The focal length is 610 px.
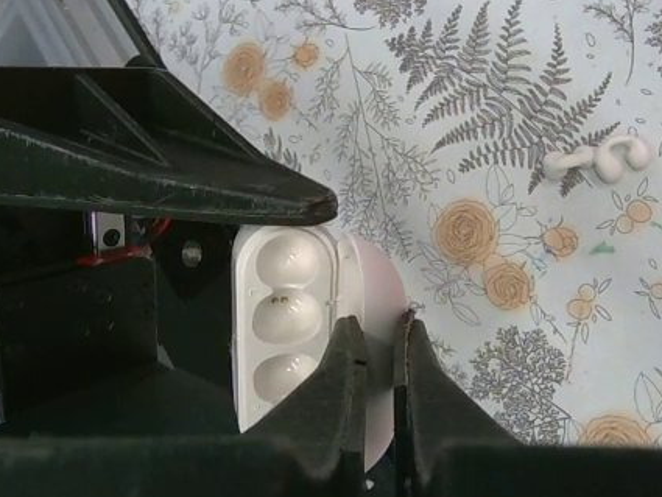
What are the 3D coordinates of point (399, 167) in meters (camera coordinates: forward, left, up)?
(0.389, -0.044, 0.052)

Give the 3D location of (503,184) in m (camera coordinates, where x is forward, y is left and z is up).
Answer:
(0.351, -0.101, 0.037)

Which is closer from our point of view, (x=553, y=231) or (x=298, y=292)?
(x=298, y=292)

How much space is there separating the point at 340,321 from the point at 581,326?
8.99 inches

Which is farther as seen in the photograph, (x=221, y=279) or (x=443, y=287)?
(x=221, y=279)

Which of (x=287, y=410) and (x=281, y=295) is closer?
(x=287, y=410)

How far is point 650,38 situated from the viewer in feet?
1.018

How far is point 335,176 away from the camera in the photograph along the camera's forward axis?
41.5 cm

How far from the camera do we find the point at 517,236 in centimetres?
34.5

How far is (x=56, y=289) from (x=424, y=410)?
0.446ft

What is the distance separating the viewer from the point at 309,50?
0.432 meters

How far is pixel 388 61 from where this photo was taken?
397mm

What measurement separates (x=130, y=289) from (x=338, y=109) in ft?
0.813

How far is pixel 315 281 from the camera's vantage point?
0.487 feet

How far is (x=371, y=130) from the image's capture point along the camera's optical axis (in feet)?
1.318

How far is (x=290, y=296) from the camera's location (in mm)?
151

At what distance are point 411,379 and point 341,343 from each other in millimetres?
25
